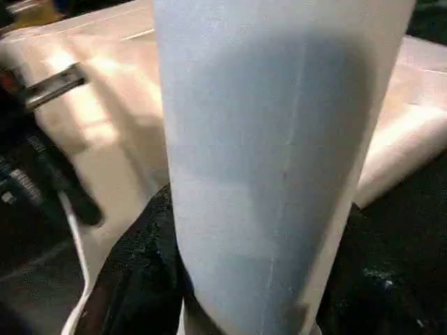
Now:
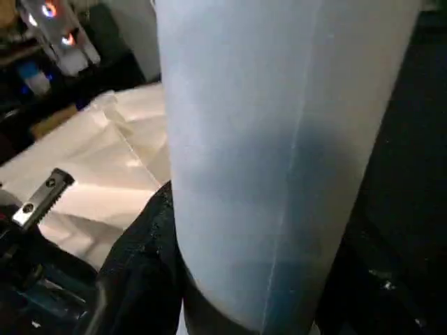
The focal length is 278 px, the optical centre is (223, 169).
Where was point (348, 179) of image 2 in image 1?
on the gripper
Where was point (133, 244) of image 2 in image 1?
on the gripper
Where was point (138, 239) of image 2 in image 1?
on the gripper
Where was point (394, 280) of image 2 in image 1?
on the gripper
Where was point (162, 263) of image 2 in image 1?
on the gripper
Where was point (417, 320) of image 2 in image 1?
on the gripper
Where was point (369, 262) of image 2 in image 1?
on the gripper
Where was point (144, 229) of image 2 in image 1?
on the gripper
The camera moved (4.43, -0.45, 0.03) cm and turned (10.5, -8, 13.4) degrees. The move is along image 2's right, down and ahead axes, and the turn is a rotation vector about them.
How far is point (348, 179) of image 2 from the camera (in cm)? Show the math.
Match in image 1: it moves with the camera, so can't triangulate
Depth by eye ≈ 5.4 cm
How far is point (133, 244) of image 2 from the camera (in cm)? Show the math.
Match in image 1: it moves with the camera, so can't triangulate
Depth by eye ≈ 6.7 cm
